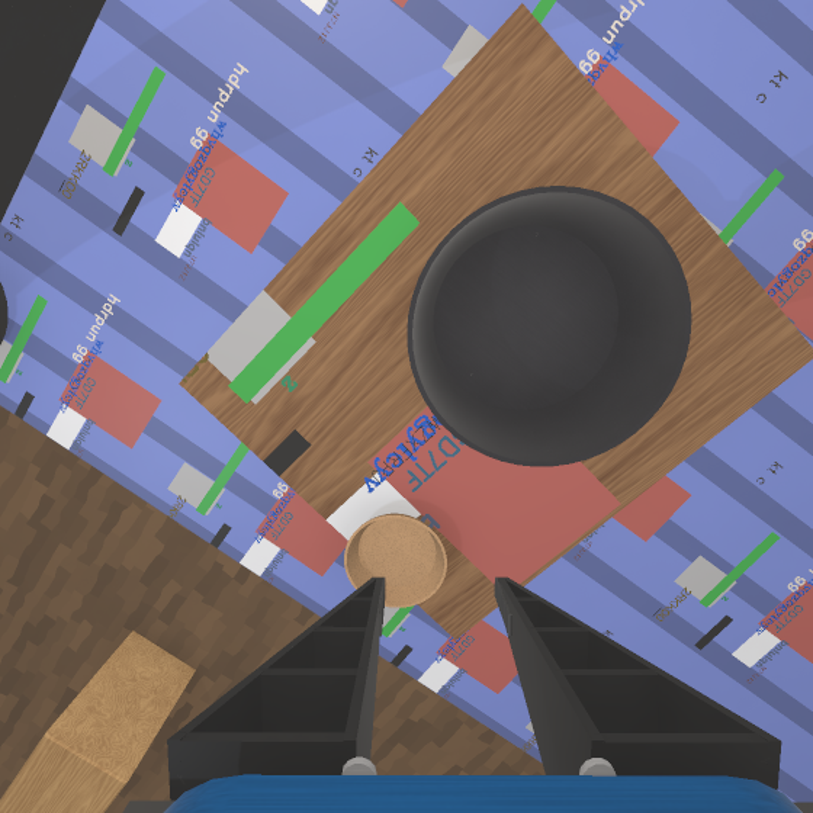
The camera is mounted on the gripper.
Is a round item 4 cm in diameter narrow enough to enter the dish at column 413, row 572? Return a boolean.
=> true
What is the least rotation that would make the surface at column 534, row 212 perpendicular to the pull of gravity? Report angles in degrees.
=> 79
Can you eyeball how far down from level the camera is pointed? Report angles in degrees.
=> 75
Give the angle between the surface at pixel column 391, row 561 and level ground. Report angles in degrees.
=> 0
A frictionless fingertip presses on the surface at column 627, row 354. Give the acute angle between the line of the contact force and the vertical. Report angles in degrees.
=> 78
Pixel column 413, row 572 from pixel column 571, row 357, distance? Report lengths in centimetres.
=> 18
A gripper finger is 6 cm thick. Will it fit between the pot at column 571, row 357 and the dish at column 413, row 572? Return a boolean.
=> true
